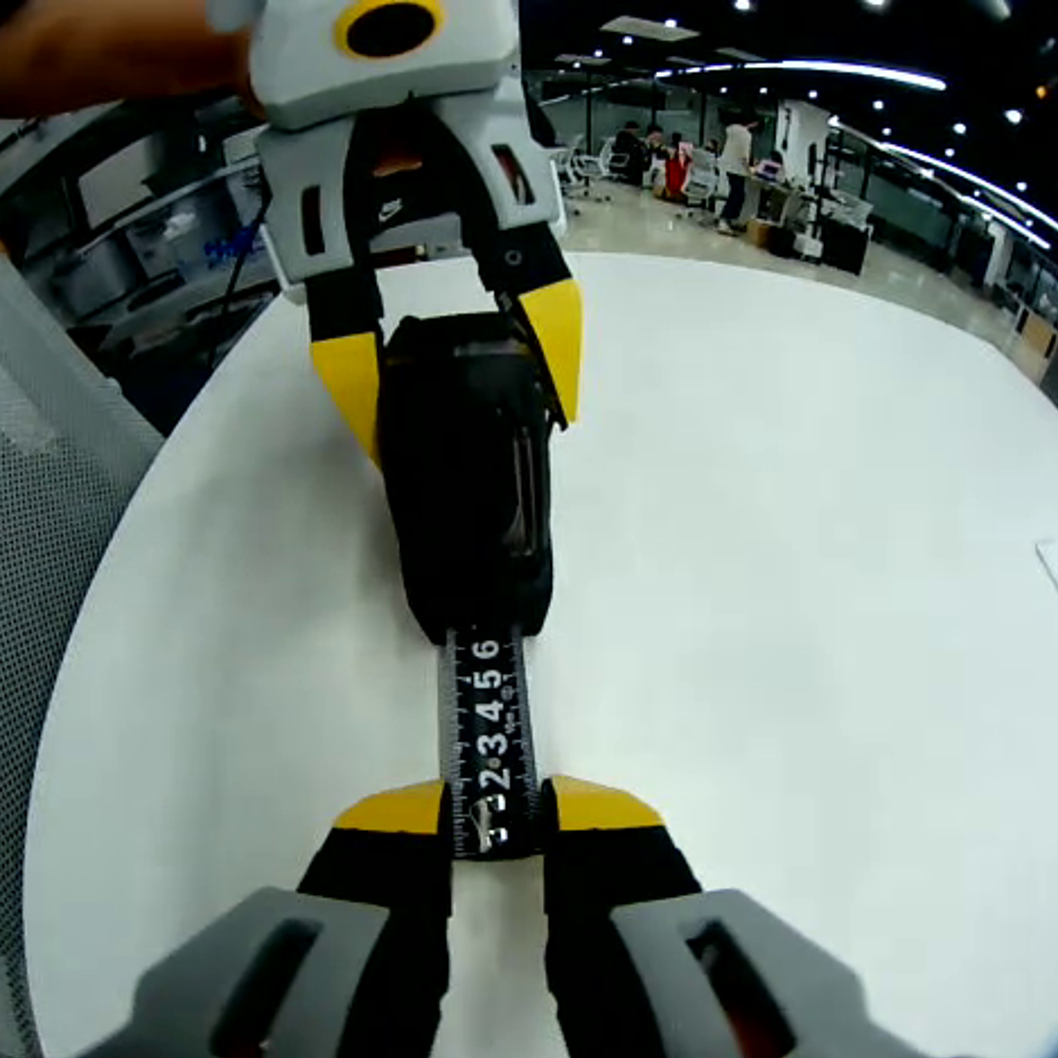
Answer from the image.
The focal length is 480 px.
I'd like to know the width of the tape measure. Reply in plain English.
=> The tape measure has a width of 2.3 cm.
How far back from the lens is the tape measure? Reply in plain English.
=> Looking through the camera, the tape measure is about 11.6 cm away.
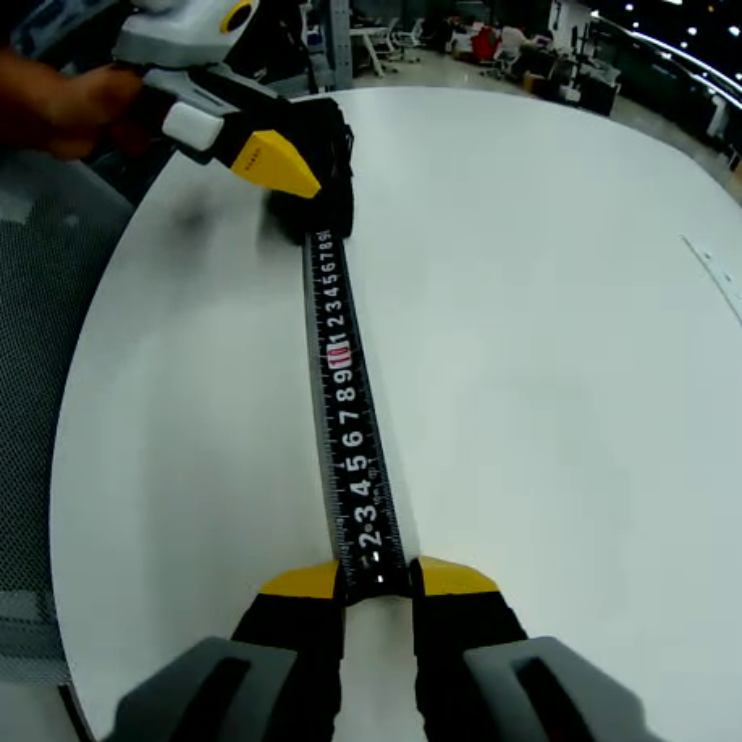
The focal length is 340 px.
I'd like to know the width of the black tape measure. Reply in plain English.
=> The black tape measure has a width of 2.5 cm.
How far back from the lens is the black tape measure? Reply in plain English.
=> Looking through the camera, the black tape measure is about 12.5 cm away.
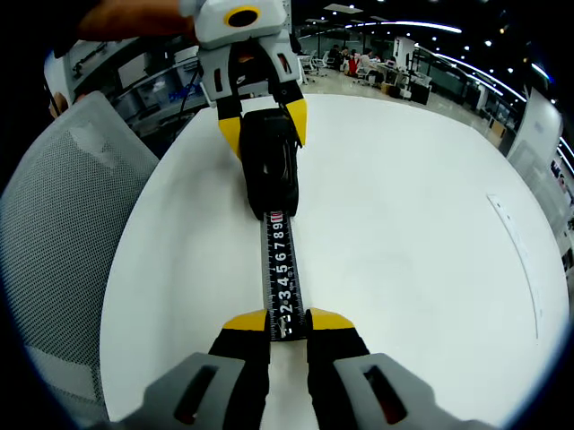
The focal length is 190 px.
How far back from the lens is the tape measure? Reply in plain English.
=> Looking through the camera, the tape measure is about 12.5 cm away.
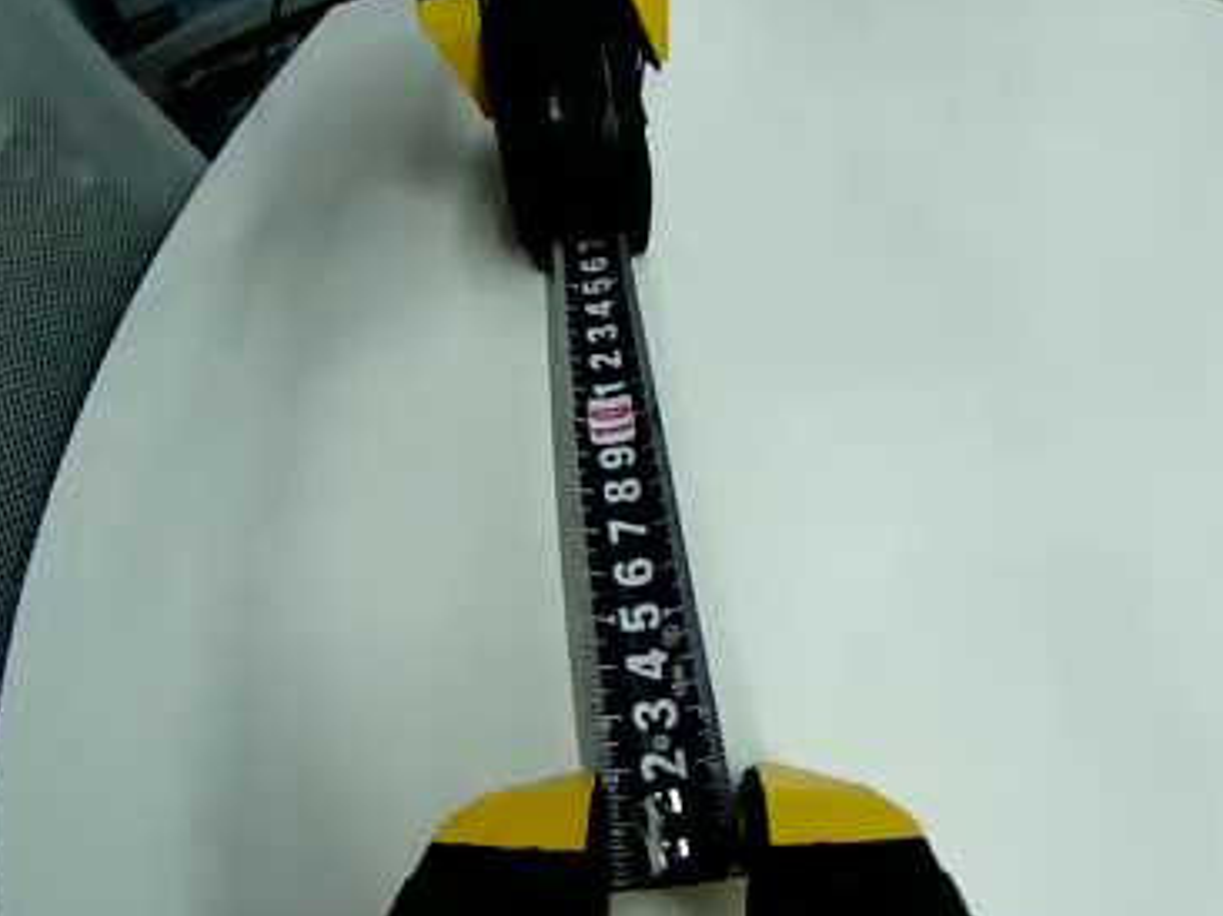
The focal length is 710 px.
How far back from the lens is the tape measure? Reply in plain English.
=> Looking through the camera, the tape measure is about 11.6 cm away.
